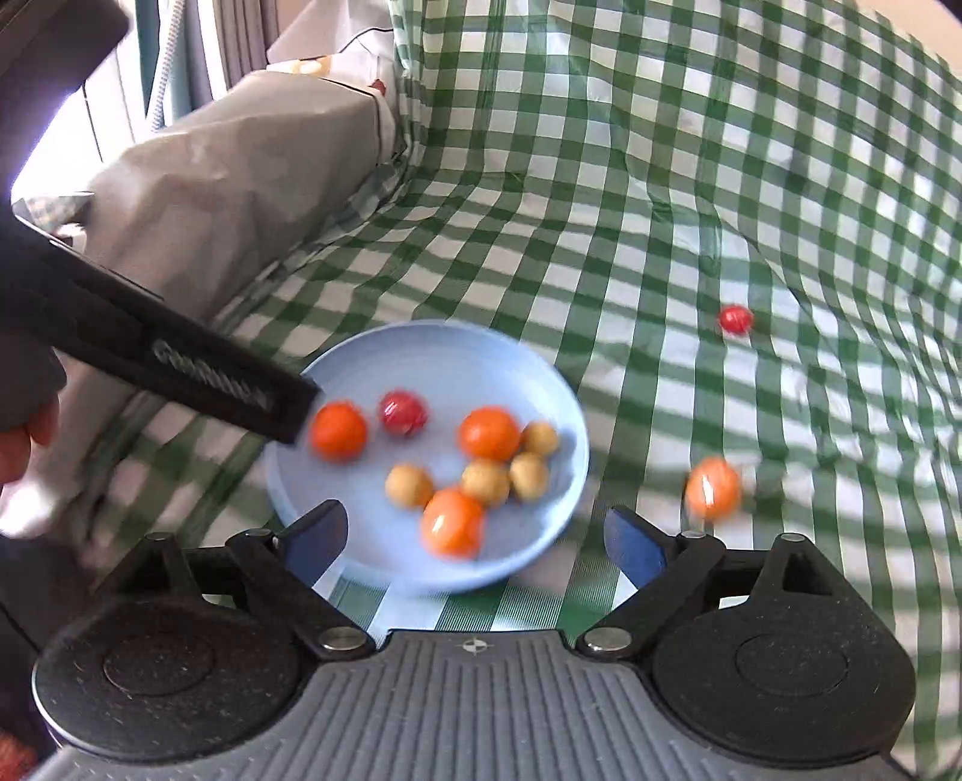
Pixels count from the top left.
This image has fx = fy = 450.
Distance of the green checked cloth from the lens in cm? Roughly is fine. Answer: It's roughly 47 cm from the lens.
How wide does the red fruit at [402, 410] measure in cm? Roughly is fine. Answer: 3 cm
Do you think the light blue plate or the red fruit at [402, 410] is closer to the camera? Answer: Looks like the red fruit.
